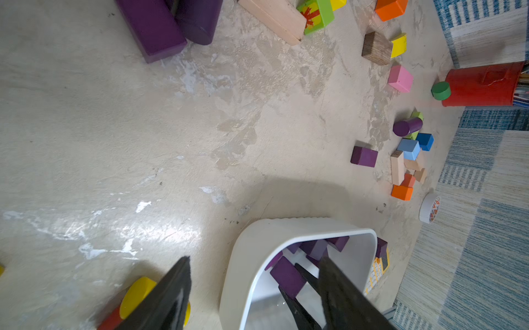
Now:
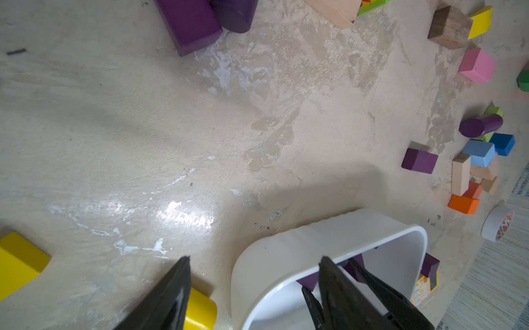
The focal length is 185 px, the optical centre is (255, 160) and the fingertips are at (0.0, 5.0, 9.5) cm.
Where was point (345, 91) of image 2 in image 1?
[298, 98]
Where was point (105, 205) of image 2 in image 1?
[69, 208]
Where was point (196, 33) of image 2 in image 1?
[162, 43]
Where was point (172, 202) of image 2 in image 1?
[141, 202]
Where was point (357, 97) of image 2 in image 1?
[309, 102]
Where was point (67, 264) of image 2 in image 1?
[24, 273]
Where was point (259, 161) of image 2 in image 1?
[226, 159]
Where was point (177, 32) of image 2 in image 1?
[144, 42]
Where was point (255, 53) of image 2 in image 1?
[218, 63]
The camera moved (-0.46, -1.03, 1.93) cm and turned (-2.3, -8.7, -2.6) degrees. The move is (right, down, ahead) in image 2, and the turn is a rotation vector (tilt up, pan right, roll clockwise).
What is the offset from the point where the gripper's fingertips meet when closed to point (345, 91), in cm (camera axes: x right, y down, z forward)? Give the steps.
Same point in image 1: (298, 98)
Lens distortion: small
Without the rotation = (298, 98) rotated by (2.3, 8.7, 2.6) degrees = (333, 89)
Parallax in x = 333 - 345 = -12 px
Pixels from centre = 333 - 255 = 78 px
Depth = (focal length · move right - pixels from centre · move ahead) / parallax = (185 · (-0.46) - 78 · 1.93) / (-12) = (-85.1 - 150.54) / (-12) = -235.64 / (-12) = 19.6 cm
Right of the camera ≈ 9.5 cm
Down from the camera ≈ -6.8 cm
From the fingertips = (right, down, depth) - fingertips = (9.5, -6.8, 19.6) - (0.0, 5.0, 9.5) = (9.5, -11.8, 10.1) cm
Between the fingers? no
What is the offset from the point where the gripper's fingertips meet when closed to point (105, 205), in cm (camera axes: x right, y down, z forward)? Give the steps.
Same point in image 1: (69, 208)
Lens distortion: small
Without the rotation = (69, 208) rotated by (2.3, 8.7, 2.6) degrees = (118, 188)
Parallax in y = 188 - 205 = -17 px
Pixels from centre = 188 - 160 = 28 px
Depth = (focal length · move down - pixels from centre · move ahead) / parallax = (185 · (-1.03) - 28 · 1.93) / (-17) = (-190.55 - 54.04) / (-17) = -244.59 / (-17) = 14.4 cm
Right of the camera ≈ -11.7 cm
Down from the camera ≈ 3.3 cm
From the fingertips = (right, down, depth) - fingertips = (-11.7, 3.3, 14.4) - (0.0, 5.0, 9.5) = (-11.7, -1.7, 4.9) cm
Between the fingers? no
